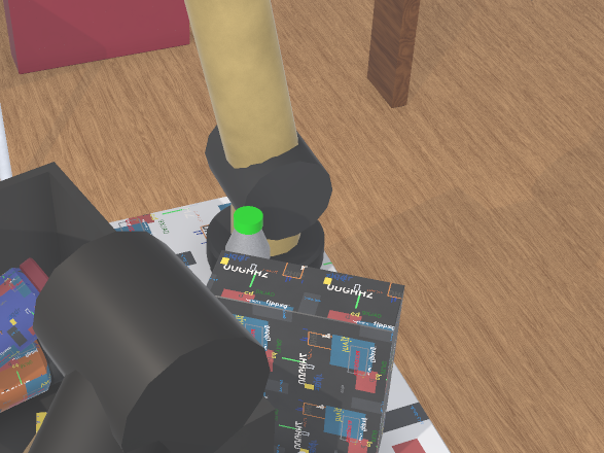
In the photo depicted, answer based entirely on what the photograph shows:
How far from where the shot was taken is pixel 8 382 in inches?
41.72

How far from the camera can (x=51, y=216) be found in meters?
1.166

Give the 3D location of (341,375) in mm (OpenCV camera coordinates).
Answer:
(35, 133, 980)

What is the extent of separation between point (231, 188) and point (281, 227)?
0.070 meters

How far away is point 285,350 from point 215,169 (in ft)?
1.001

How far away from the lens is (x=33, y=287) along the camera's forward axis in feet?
3.301

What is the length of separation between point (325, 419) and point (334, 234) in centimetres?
154.6

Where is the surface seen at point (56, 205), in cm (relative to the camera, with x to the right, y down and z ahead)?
(-25.9, -2.2, 115.1)

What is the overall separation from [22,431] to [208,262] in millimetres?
305

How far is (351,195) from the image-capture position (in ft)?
8.769

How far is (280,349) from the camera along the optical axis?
977mm

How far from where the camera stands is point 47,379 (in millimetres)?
1085

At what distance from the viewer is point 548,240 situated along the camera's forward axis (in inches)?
101.48

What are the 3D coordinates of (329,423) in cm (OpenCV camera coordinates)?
(2.6, 18.5, 102.7)

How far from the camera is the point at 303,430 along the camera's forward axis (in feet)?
3.421

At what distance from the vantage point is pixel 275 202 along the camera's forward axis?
1.170 m
